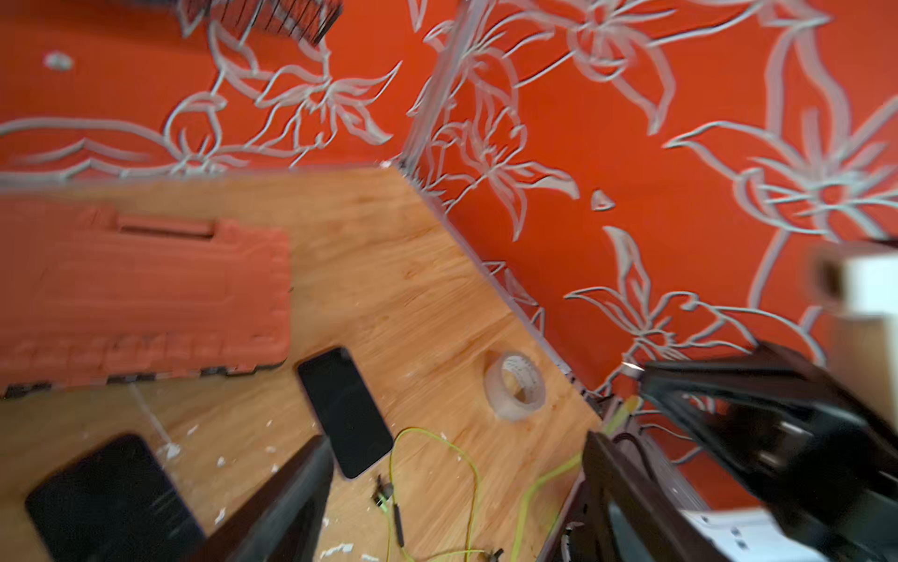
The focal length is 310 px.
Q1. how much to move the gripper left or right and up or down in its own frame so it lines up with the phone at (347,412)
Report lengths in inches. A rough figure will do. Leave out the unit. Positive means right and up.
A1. [-5, -9]

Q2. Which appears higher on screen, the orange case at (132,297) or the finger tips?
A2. the orange case at (132,297)

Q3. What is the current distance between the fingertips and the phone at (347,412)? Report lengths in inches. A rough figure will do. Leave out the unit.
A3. 14

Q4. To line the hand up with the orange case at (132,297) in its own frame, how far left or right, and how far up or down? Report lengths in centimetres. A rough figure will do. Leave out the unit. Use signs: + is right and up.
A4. [-32, -7]

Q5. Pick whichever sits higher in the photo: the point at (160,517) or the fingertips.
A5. the fingertips

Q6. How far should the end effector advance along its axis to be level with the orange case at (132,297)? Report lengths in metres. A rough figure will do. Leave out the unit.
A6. 0.21

